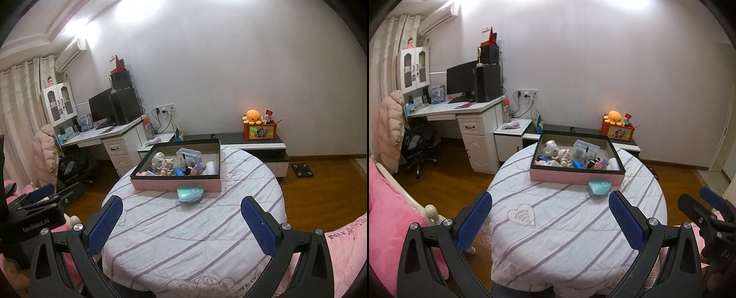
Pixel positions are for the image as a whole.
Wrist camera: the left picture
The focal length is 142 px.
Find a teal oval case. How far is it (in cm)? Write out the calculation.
Location: (190, 193)
Edges: (178, 197), (203, 193)
Apparent size = √((203 - 178)² + (197 - 193)²) = 25 px
True size ≈ 6.7 cm
Distance = focal length · true size / apparent size = 142 · 6.7 / 25 = 38.1 cm
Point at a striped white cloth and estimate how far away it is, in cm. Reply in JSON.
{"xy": [184, 234], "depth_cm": 28.4}
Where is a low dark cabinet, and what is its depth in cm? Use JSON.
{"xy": [259, 143], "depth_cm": 116.0}
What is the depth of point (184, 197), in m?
0.355
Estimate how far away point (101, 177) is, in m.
2.007
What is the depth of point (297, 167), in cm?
125.8
